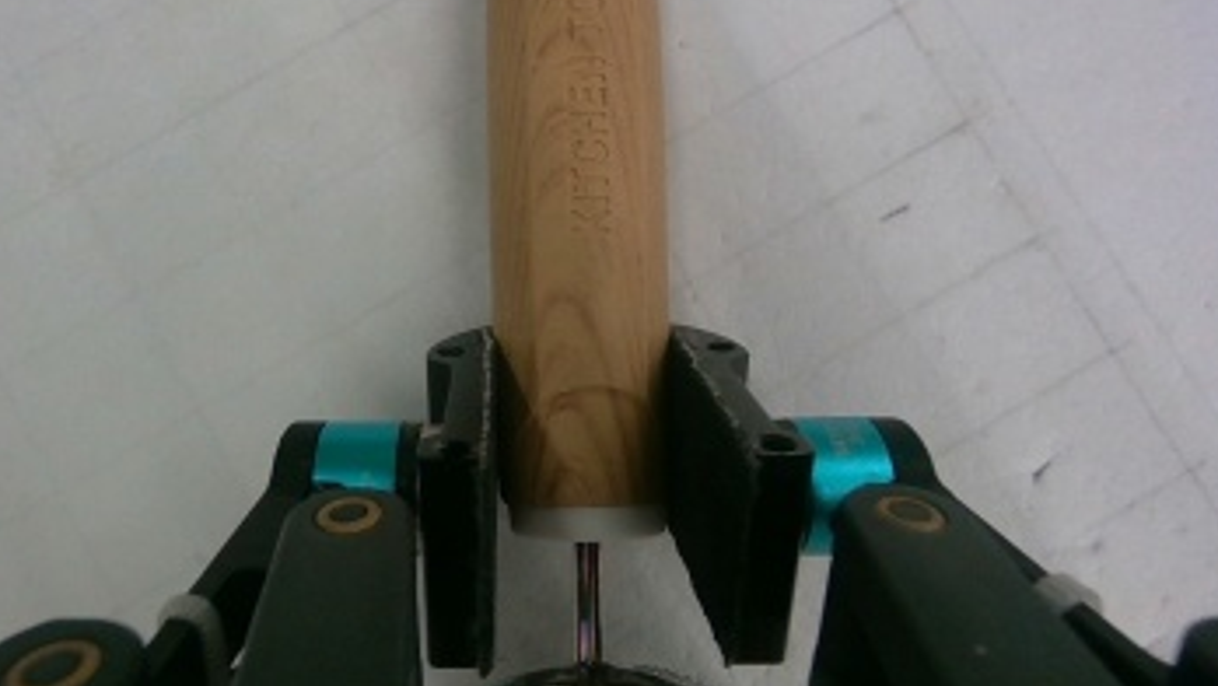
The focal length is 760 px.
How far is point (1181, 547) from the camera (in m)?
0.106
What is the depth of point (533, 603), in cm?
10.7
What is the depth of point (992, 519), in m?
0.107
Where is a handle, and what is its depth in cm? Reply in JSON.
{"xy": [575, 19], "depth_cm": 8.7}
